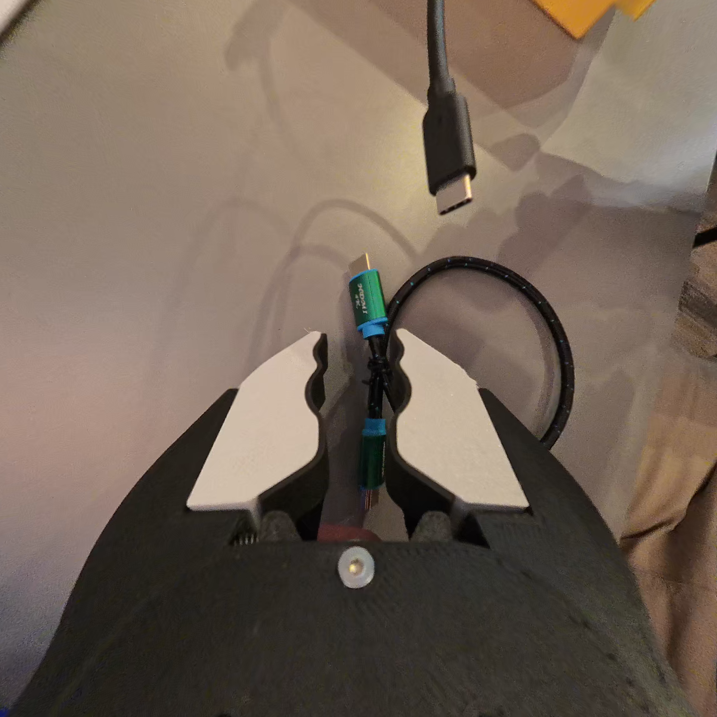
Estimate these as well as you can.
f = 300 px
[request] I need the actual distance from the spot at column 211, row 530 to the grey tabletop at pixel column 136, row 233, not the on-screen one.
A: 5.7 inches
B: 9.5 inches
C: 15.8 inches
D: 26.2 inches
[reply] A
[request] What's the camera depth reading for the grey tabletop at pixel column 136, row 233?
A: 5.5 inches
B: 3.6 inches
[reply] A
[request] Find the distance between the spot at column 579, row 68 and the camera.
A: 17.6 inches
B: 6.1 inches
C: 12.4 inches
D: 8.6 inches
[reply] D
